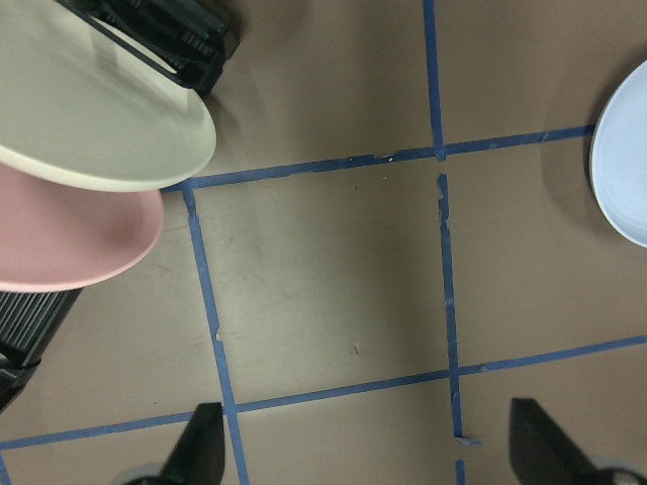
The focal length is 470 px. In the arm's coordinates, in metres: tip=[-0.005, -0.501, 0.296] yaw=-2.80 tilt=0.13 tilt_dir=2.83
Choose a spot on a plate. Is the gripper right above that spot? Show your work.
Plate: at (93, 120)
Spot straight below the gripper: (308, 244)
Offset right in the image ≈ -0.150 m
Offset up in the image ≈ 0.113 m
Image right, in the arm's axes = (cos(yaw), sin(yaw)) = (cos(-2.80), sin(-2.80)) = (-0.942, -0.335)
Image up, in the arm's axes = (-sin(yaw), cos(yaw)) = (0.335, -0.942)
Move = offset right × image right + offset up × image up = -0.150 × (-0.942, -0.335) + 0.113 × (0.335, -0.942) = (0.179, -0.056) m
Target = tip + move = (-0.005, -0.501) + (0.179, -0.056) = (0.174, -0.557) m
Distance to move = √(0.179² + (-0.056)²) = 0.188 m
Lined up (within 0.02 m)? 0.188 ≥ 0.02, so no
